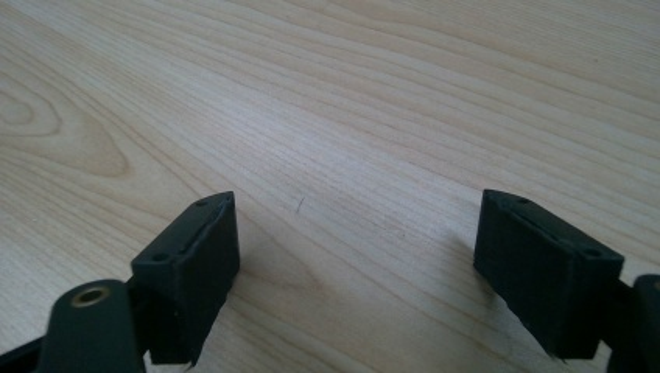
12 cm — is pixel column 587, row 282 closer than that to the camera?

Yes.

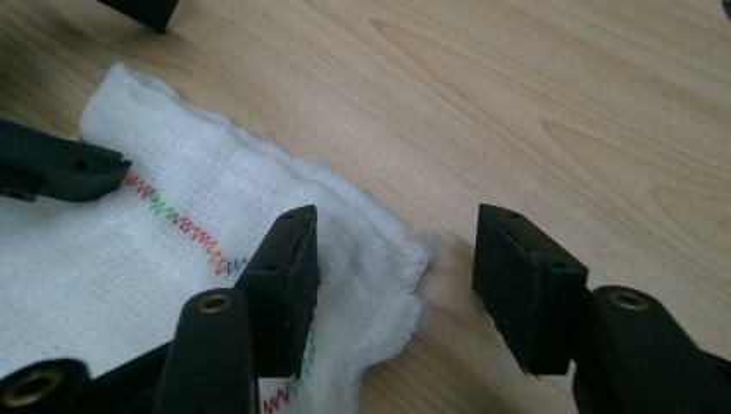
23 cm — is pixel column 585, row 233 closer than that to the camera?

Yes.

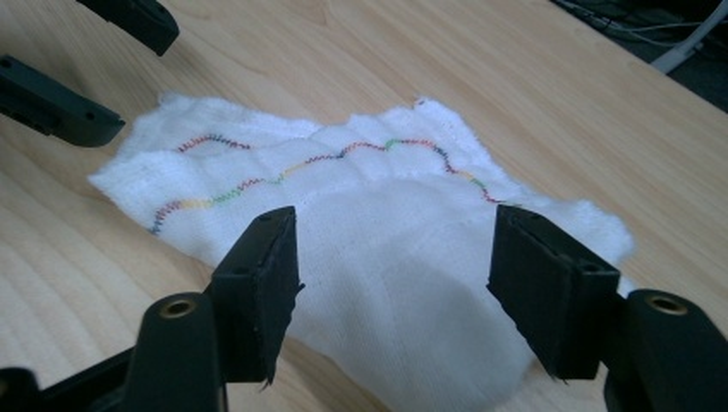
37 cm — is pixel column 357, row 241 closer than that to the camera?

Yes.

